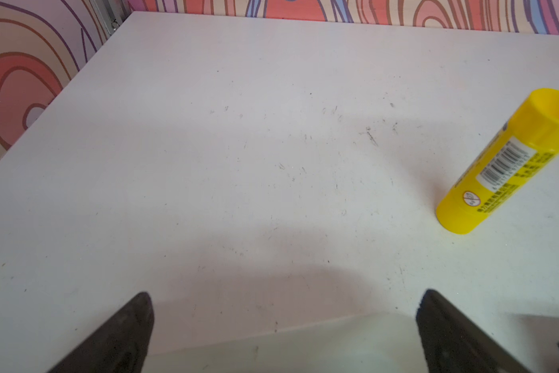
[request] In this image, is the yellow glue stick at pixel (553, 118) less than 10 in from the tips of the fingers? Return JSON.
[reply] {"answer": true}
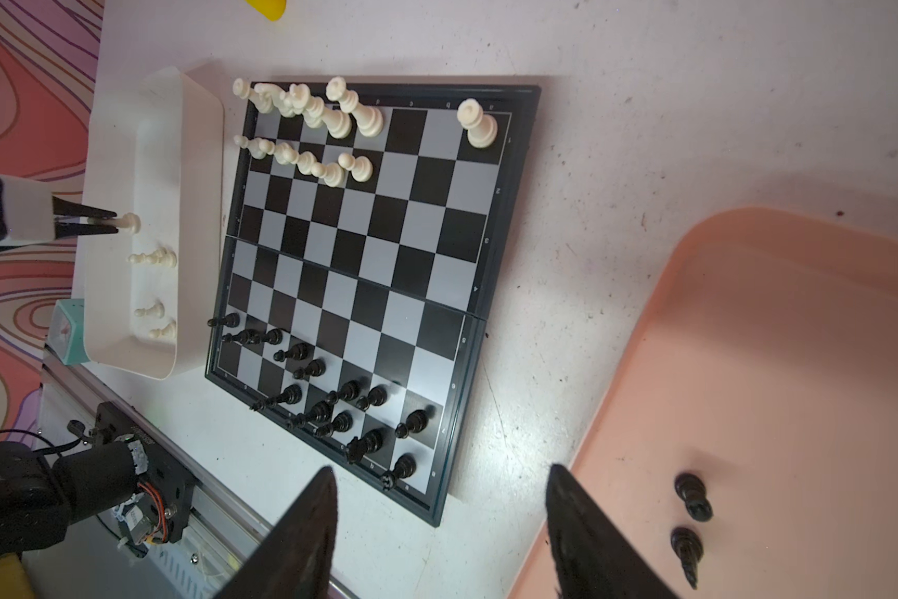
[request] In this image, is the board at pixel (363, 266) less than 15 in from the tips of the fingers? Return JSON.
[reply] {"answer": true}
